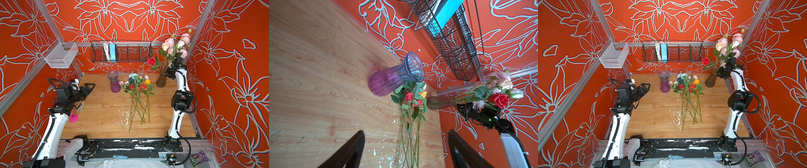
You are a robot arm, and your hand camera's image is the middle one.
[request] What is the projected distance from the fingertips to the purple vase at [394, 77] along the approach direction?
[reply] approximately 23.7 centimetres
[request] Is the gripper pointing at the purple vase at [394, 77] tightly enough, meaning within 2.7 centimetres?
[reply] nope
